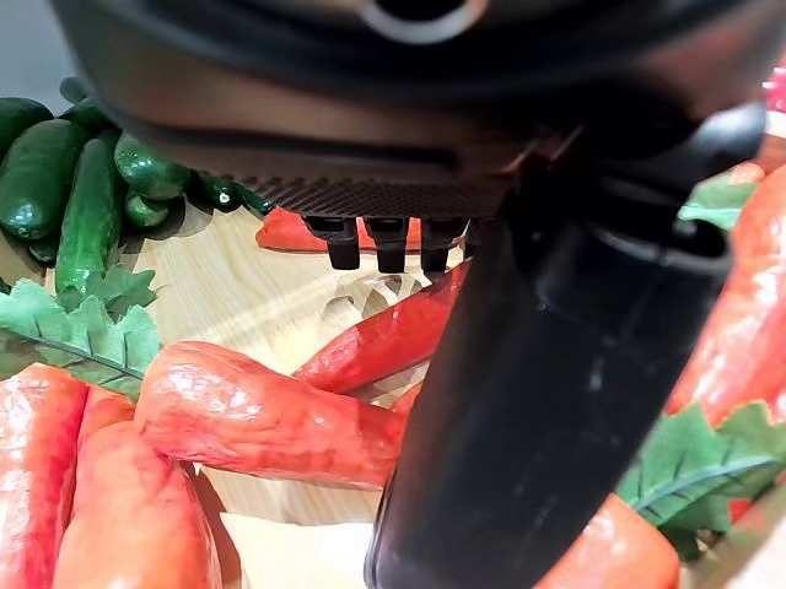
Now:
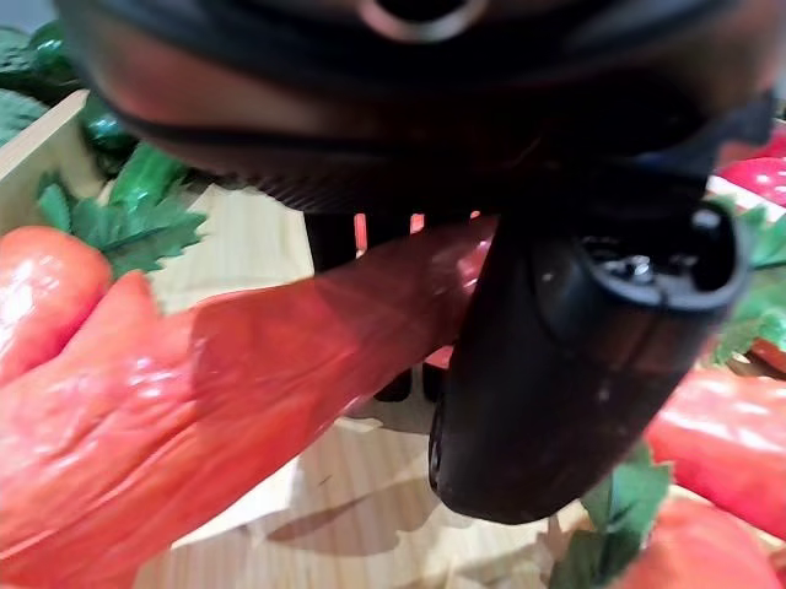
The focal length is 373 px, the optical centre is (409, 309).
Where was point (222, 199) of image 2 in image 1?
[161, 251]
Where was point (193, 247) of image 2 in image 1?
[153, 304]
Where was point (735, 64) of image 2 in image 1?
on the gripper
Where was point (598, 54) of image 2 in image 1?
on the gripper
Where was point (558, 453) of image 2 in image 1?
on the gripper
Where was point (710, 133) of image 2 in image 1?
on the gripper
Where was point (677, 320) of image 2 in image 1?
on the gripper
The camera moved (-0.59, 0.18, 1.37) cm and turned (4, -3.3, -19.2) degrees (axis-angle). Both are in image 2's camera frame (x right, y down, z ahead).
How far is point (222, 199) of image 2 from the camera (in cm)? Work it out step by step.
Match in image 1: (161, 251)
Lens distortion: small
Without the rotation = (161, 251) rotated by (-4, 3.3, 19.2) degrees = (221, 208)
Shift in y = 208 - 199 = 9 px, too small to triangulate
Depth by eye: about 23.3 cm
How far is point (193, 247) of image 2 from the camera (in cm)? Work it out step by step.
Match in image 1: (153, 304)
Lens distortion: small
Without the rotation = (153, 304) rotated by (-4, 3.3, 19.2) degrees = (195, 252)
Shift in y = 252 - 247 = 5 px, too small to triangulate
Depth by eye: about 20.0 cm
